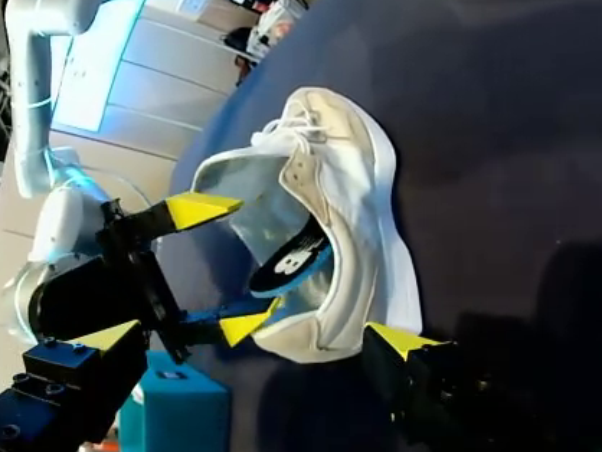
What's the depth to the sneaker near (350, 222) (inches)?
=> Close to 8.1 inches.
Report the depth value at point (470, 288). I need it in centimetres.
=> I'd say 19.3 centimetres.
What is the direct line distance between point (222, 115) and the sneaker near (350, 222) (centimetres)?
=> The distance is about 62.3 centimetres.
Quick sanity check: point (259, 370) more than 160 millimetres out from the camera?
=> yes
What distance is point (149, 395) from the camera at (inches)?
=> Maybe 13.5 inches.
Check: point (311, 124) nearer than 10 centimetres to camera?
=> no
